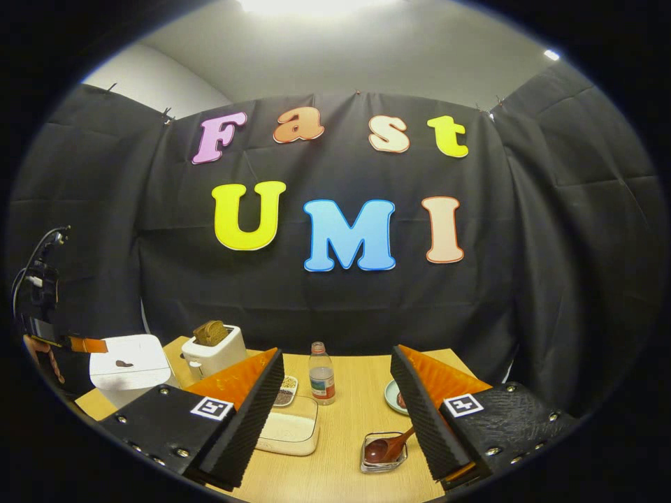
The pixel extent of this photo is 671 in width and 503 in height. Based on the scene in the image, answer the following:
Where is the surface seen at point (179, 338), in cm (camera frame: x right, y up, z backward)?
(-74.1, -46.4, -81.1)

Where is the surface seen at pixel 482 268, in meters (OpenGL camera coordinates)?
(0.616, -0.078, -0.801)

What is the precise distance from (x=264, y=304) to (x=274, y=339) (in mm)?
171

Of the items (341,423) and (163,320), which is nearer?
(341,423)

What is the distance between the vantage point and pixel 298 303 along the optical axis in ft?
2.81

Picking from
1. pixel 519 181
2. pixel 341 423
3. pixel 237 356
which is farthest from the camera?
pixel 519 181

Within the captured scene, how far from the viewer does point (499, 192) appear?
0.82m

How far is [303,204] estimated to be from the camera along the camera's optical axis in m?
0.88

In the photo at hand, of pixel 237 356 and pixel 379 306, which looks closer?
pixel 237 356

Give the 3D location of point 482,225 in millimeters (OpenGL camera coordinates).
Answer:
(632, 131, -820)

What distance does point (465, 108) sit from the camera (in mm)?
882

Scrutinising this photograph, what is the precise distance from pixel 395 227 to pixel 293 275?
0.45 m

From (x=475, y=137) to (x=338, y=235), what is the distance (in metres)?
0.93

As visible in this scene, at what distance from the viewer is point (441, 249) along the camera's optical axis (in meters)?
0.83

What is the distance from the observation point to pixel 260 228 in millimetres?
873

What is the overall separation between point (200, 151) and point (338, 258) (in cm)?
89.9

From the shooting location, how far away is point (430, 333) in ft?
2.63

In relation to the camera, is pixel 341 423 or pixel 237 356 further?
pixel 237 356

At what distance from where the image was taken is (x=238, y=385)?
0.09 meters

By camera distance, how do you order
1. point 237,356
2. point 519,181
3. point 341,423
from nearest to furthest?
1. point 341,423
2. point 237,356
3. point 519,181

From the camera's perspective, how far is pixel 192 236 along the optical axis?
0.88m

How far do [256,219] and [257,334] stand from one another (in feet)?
1.81

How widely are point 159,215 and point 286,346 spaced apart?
2.991ft
